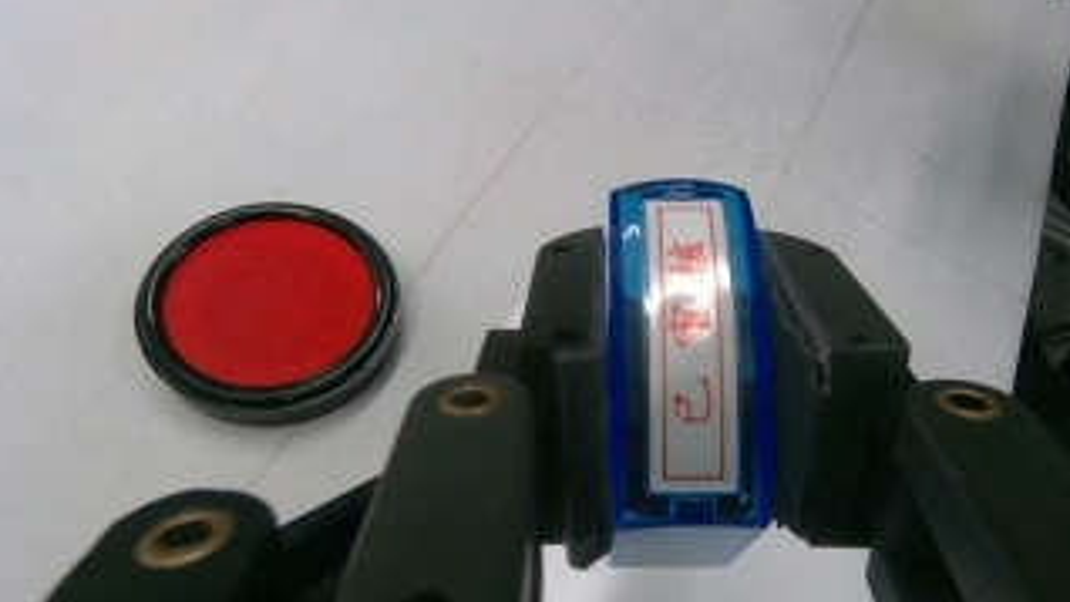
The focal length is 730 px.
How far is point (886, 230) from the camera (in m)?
0.29
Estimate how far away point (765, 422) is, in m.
0.10
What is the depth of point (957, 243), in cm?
29.1
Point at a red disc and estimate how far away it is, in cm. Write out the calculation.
Position in the image: (270, 294)
Edge pixels: (163, 304), (375, 304)
Span in the image = 375 - 163 = 212 px
True span ≈ 5.6 cm
Depth = focal length × true span / span in the image = 730 × 5.6 / 212 = 19.3 cm
